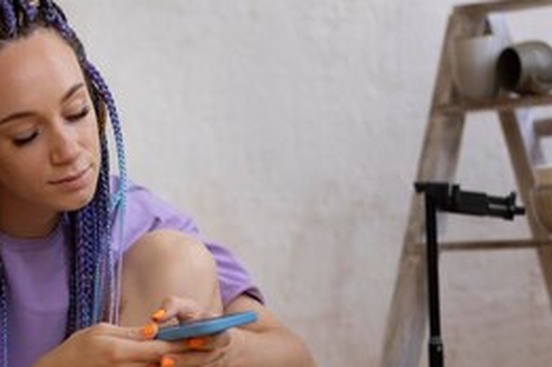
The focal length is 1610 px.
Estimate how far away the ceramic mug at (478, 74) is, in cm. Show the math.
Endpoints: (479, 35), (479, 105)
Physical size ≈ 13.5 cm
Size in pixels = 105 - 35 = 70 px
Distance = focal length · physical size / size in pixels = 1610 · 13.5 / 70 = 310.5 cm
